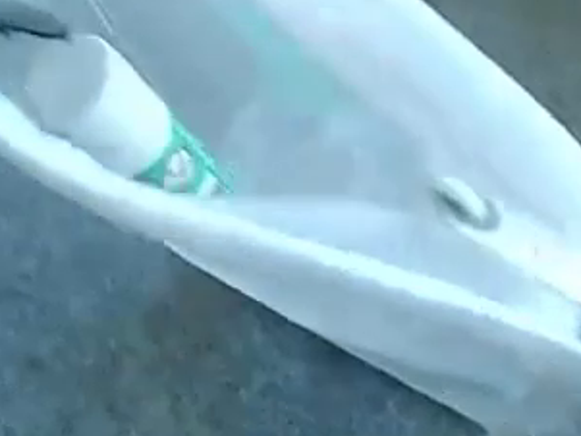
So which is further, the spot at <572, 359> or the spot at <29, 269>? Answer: The spot at <29, 269>
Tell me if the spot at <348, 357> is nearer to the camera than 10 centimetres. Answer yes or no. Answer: No
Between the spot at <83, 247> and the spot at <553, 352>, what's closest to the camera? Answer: The spot at <553, 352>
